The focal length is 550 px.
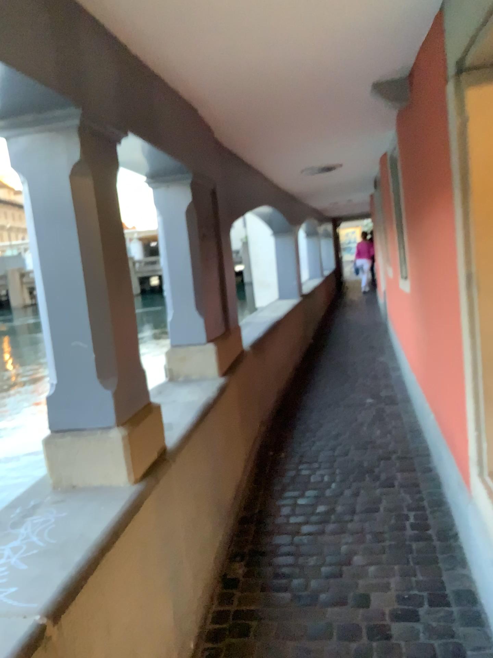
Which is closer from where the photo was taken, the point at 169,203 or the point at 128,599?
the point at 128,599

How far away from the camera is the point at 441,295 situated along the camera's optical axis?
7.64ft

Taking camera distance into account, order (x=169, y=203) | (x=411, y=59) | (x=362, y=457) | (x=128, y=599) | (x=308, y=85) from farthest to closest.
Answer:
(x=362, y=457)
(x=169, y=203)
(x=308, y=85)
(x=411, y=59)
(x=128, y=599)

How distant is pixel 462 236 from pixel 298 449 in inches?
88.4

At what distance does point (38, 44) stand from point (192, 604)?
1.88 m

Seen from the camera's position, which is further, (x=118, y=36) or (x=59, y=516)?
(x=118, y=36)

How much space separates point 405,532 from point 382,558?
0.79ft

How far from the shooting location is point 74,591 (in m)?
1.23

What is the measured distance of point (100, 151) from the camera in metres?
1.73

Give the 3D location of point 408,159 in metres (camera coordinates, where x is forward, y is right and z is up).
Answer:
(2.73, 0.80, 0.80)

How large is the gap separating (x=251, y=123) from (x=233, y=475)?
2.00m

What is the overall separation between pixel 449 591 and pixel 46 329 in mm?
1746

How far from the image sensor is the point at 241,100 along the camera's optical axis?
2736 mm

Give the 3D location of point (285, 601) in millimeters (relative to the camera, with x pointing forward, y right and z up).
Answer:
(2166, 155, -1094)

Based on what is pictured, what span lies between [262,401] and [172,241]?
170 cm

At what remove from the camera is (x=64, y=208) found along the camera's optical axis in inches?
65.4

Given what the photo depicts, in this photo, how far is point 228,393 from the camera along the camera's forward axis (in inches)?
123

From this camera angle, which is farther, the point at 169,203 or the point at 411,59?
the point at 169,203

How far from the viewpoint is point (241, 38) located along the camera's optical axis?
197 centimetres

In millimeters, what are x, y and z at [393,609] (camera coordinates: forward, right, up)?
(2037, 543, -1057)

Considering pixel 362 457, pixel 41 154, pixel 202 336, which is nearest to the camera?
pixel 41 154

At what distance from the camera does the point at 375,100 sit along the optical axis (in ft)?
9.42

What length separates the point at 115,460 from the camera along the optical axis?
1.73 meters
